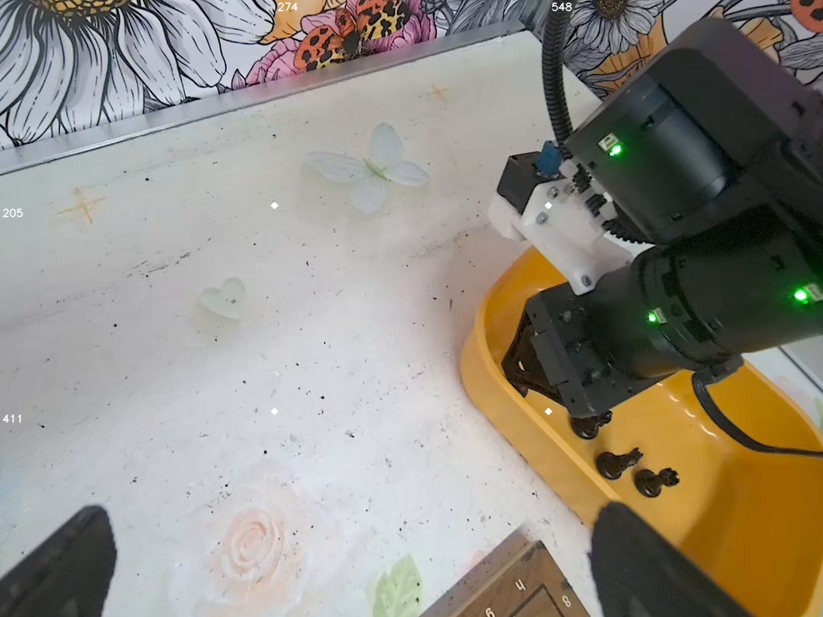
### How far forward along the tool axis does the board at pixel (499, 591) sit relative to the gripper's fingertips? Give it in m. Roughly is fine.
roughly 0.12 m

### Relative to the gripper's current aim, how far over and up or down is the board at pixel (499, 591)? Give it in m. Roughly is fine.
right: 0.09 m; down: 0.21 m

